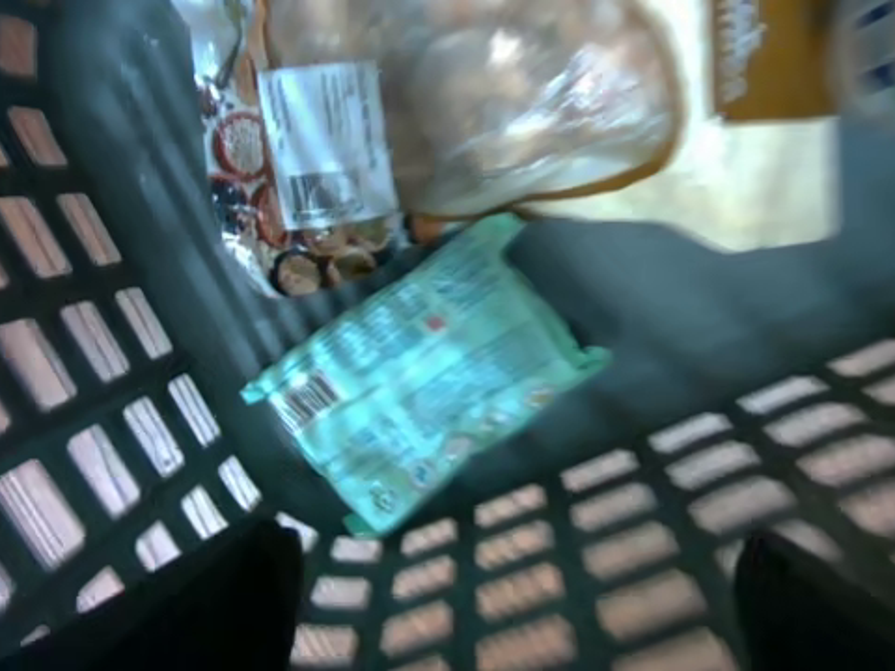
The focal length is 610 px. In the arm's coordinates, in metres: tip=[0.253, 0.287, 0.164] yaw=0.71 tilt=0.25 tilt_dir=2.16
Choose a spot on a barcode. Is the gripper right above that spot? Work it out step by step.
Barcode: pixel (308, 399)
Going straight down, the gripper lands at: (502, 363)
Error right in the picture ≈ -0.071 m
Error up in the picture ≈ -0.018 m
Picture right, in the arm's axes = (cos(yaw), sin(yaw)) = (cos(0.71), sin(0.71)) = (0.758, 0.652)
Picture up, in the arm's axes = (-sin(yaw), cos(yaw)) = (-0.652, 0.758)
Move = error right * picture right + error up * picture up = -0.071 * (0.758, 0.652) + (-0.018) * (-0.652, 0.758) = (-0.042, -0.060) m
Goal = tip + move = (0.253, 0.287) + (-0.042, -0.060) = (0.211, 0.227) m
Distance to move = sqrt((-0.042)^2 + (-0.060)^2) = 0.073 m
Lined up (within 0.02 m)? 0.073 >= 0.02, so no
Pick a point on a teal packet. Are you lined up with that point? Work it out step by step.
Teal packet: pixel (431, 371)
Going straight down, the gripper lands at: (502, 363)
Error right in the picture ≈ -0.025 m
Error up in the picture ≈ -0.005 m
Picture right, in the arm's axes = (cos(yaw), sin(yaw)) = (cos(0.71), sin(0.71)) = (0.758, 0.652)
Picture up, in the arm's axes = (-sin(yaw), cos(yaw)) = (-0.652, 0.758)
Move = error right * picture right + error up * picture up = -0.025 * (0.758, 0.652) + (-0.005) * (-0.652, 0.758) = (-0.016, -0.020) m
Goal = tip + move = (0.253, 0.287) + (-0.016, -0.020) = (0.237, 0.267) m
Distance to move = sqrt((-0.016)^2 + (-0.020)^2) = 0.026 m
Lined up (within 0.02 m)? 0.026 >= 0.02, so no
